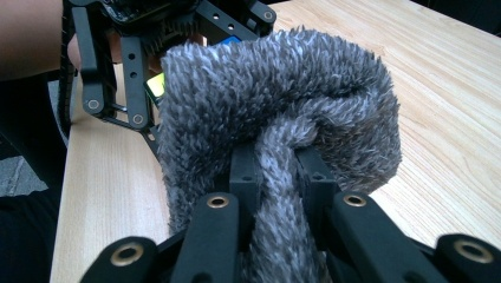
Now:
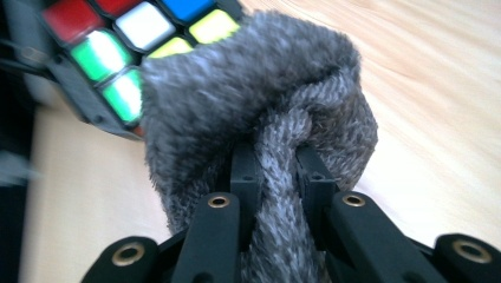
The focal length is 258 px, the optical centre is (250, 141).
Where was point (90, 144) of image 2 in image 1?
[119, 165]
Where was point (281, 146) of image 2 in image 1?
moved
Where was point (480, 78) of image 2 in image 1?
[484, 130]
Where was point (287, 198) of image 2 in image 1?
moved
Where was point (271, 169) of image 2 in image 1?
moved
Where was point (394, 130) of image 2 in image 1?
[405, 173]
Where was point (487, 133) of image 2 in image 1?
[492, 184]
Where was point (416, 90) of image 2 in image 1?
[425, 136]
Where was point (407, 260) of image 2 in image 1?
on the gripper
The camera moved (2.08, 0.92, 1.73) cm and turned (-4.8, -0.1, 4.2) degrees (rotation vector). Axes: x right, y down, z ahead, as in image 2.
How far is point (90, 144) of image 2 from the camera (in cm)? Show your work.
Match in image 1: (119, 165)
Lens distortion: small
Corrected for the turn = (119, 165) rotated by (4.8, 0.1, -4.2) degrees = (122, 153)
Disparity in x = 122 - 90 = 32 px
Pixels from centre = 122 - 250 = -128 px
Depth = (focal length * move right - pixels from centre * move ahead) / disparity = (258 * 2.08 - (-128) * 1.73) / 32 = (536.64 - (-221.44)) / 32 = 758.08 / 32 = 23.7 cm
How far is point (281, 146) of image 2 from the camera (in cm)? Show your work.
Match in image 1: it moved, so can't triangulate
Estimated depth ~ 8.4 cm
